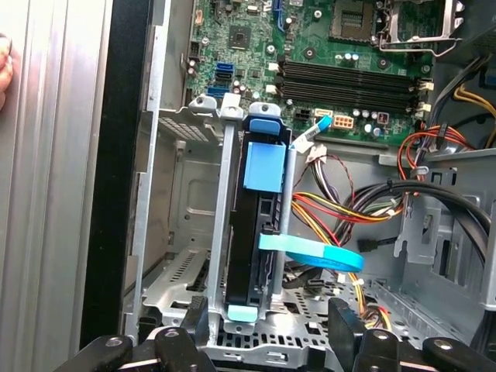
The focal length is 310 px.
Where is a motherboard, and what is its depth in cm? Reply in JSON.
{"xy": [305, 56], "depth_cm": 30.5}
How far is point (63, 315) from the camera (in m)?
0.334
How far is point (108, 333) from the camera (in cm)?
15.6
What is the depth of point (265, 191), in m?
0.170
